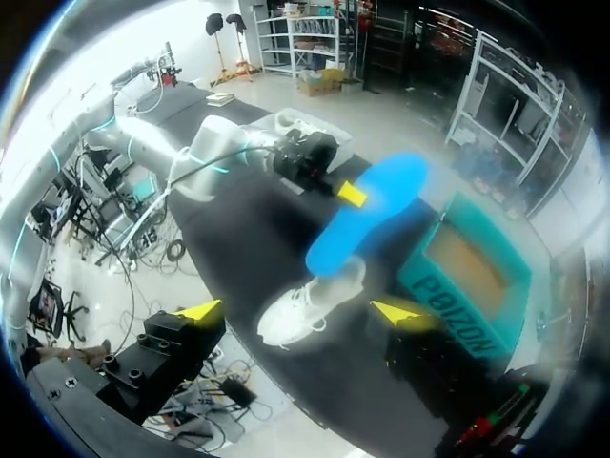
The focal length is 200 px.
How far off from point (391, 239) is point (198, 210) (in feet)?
2.105

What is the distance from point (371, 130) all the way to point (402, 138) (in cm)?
41.2

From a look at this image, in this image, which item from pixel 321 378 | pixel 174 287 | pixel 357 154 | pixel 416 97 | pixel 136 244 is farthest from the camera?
pixel 416 97

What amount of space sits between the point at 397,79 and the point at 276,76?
9.137 feet

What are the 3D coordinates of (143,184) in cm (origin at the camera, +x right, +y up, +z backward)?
(-177.8, 53.2, -175.6)

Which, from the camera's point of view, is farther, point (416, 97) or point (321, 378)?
point (416, 97)

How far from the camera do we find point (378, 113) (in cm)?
240.9

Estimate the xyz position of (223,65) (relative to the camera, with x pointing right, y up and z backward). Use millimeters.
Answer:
(-1702, 3742, -3154)

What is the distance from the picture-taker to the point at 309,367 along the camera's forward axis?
1.287ft

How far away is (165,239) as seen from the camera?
151.1 cm

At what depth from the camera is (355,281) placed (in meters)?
0.409

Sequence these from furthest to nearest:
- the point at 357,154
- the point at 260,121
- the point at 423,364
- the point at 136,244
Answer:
the point at 357,154, the point at 136,244, the point at 260,121, the point at 423,364

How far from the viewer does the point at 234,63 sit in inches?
133.21

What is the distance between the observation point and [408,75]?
2618 mm

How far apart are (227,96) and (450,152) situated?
261.8 cm

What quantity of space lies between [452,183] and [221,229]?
87.99 inches

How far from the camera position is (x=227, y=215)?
2.065 feet

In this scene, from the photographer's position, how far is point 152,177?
70.99 inches

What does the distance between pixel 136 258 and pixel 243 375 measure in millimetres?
1430

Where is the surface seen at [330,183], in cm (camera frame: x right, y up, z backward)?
(5.1, 7.7, -32.0)

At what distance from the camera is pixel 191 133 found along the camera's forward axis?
3.173ft

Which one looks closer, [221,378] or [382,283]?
[382,283]

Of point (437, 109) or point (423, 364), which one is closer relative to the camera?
point (423, 364)
